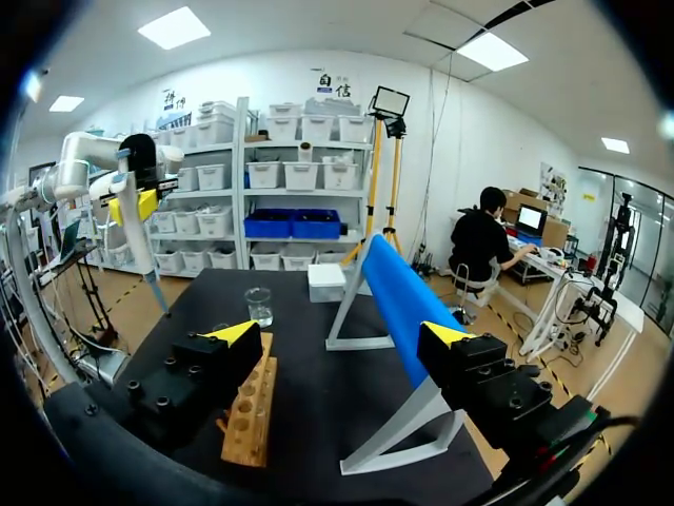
Work out which of the surface at (302, 363) and the surface at (474, 330) is closer to the camera.
Options: the surface at (302, 363) | the surface at (474, 330)
=> the surface at (302, 363)
Which sits in front relative to the camera, the surface at (261, 283) or the surface at (312, 364)?
Options: the surface at (261, 283) | the surface at (312, 364)
=> the surface at (312, 364)
What depth does the camera see the surface at (201, 242) at?
Options: 2126 mm | 4452 mm
=> 2126 mm
Can you tell me which is farther away, the surface at (314, 197) or the surface at (291, 323)?
Options: the surface at (314, 197) | the surface at (291, 323)
=> the surface at (314, 197)
What is the Euclidean distance between the surface at (201, 242) and the surface at (261, 283)?
Options: 1913 mm | 3477 mm
=> 1913 mm
